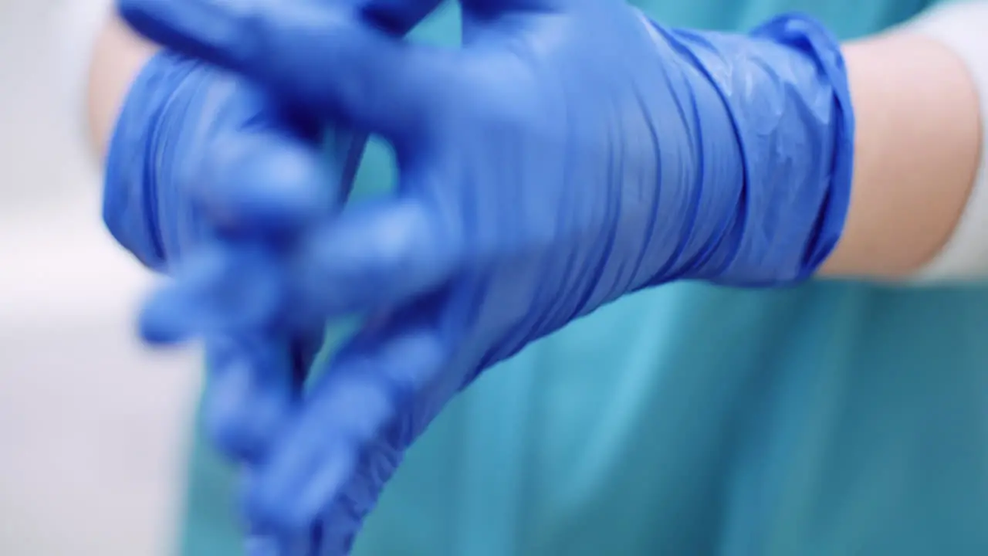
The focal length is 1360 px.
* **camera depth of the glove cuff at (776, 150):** 38 centimetres
